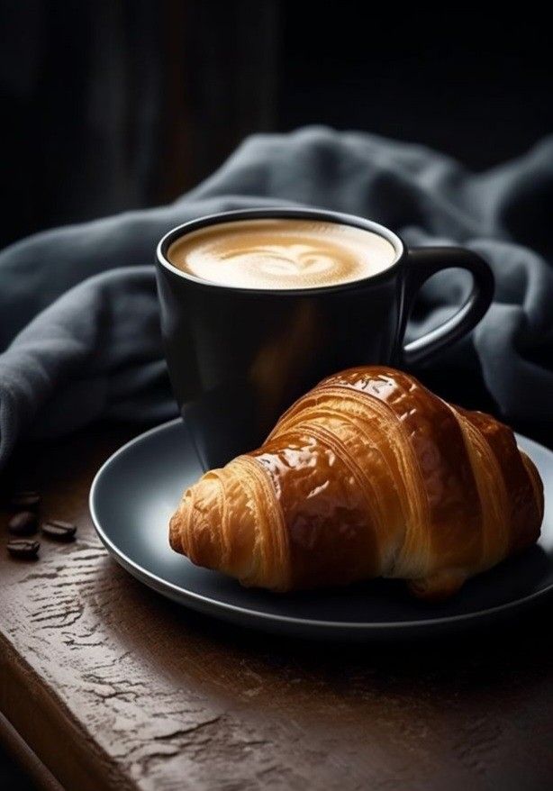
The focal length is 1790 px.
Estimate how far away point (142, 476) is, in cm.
67.1
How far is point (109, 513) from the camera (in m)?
0.638
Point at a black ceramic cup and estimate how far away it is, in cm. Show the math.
Location: (292, 332)
Edges: (170, 370), (489, 270)
Apparent size = √((489 − 170)² + (370 − 270)²) = 334 px
Actual size ≈ 12.1 cm
Distance from the camera = focal length × actual size / apparent size = 1790 × 12.1 / 334 = 64.8 cm
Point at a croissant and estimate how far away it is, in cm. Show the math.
Location: (367, 494)
Edges: (172, 518), (537, 472)
Apparent size = √((537 − 172)² + (518 − 472)²) = 368 px
Actual size ≈ 12.2 cm
Distance from the camera = focal length × actual size / apparent size = 1790 × 12.2 / 368 = 59.3 cm
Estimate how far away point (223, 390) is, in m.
0.652
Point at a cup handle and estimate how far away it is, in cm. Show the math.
Location: (465, 313)
Edges: (421, 361), (460, 248)
Apparent size = √((460 − 421)² + (361 − 248)²) = 120 px
Actual size ≈ 4.7 cm
Distance from the camera = focal length × actual size / apparent size = 1790 × 4.7 / 120 = 70.1 cm
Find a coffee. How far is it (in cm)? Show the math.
Location: (282, 253)
Edges: (168, 253), (395, 253)
Apparent size = 395 − 168 = 227 px
Actual size ≈ 8.6 cm
Distance from the camera = focal length × actual size / apparent size = 1790 × 8.6 / 227 = 67.8 cm
